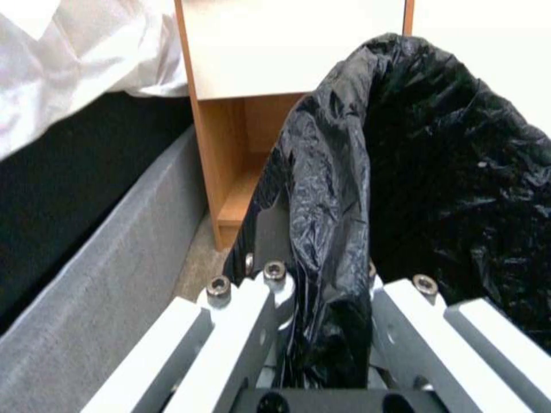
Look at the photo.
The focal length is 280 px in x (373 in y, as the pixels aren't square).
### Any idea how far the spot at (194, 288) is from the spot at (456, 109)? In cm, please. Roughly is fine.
54 centimetres

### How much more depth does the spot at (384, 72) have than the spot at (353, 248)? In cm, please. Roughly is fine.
6 centimetres

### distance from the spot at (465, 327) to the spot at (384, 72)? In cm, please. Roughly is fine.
11 centimetres

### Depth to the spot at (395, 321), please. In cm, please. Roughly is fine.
8 centimetres

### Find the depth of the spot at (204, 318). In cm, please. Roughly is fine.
8 centimetres

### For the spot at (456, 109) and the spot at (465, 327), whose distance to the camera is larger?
The spot at (456, 109)

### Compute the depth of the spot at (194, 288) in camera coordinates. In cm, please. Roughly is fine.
59 centimetres

